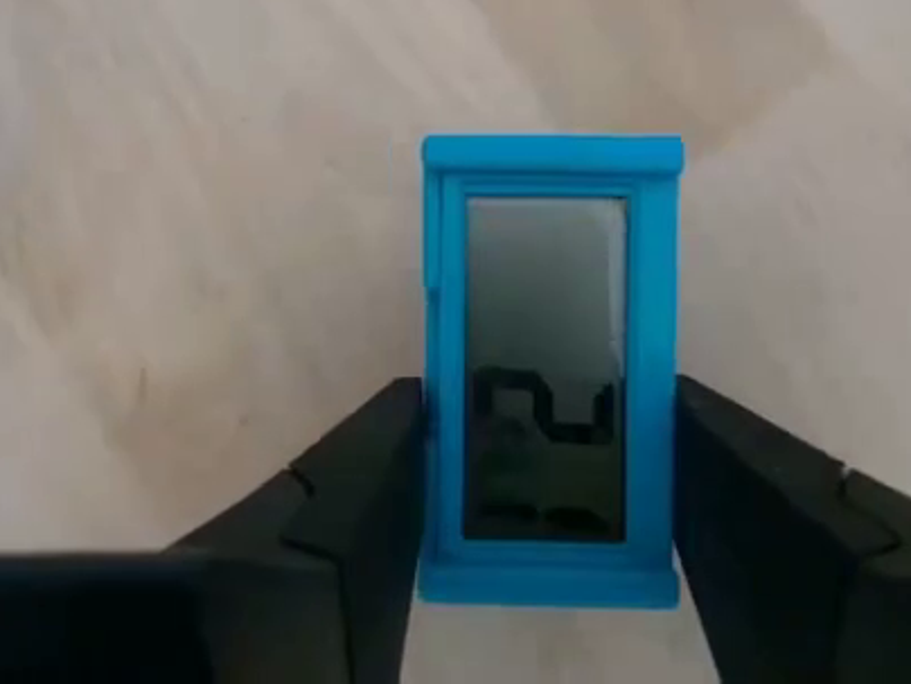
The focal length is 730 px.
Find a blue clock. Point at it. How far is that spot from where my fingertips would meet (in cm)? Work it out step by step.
Where the fingertips would meet: pixel (539, 407), depth ≈ 10.9 cm
Blue clock: pixel (551, 208), depth ≈ 10.3 cm
Forward = object depth − fingertip depth = 10.3 − 10.9 = -0.6 cm
Right of the fingertips ≈ 0.1 cm
Down from the fingertips ≈ -2.9 cm
Straight-line distance = √(forward² + right² + down²) = √((-0.6)² + 0.1² + (-2.9)²) = 3.0 cm
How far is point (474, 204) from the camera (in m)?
0.103
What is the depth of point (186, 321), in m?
0.126
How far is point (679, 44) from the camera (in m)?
0.128
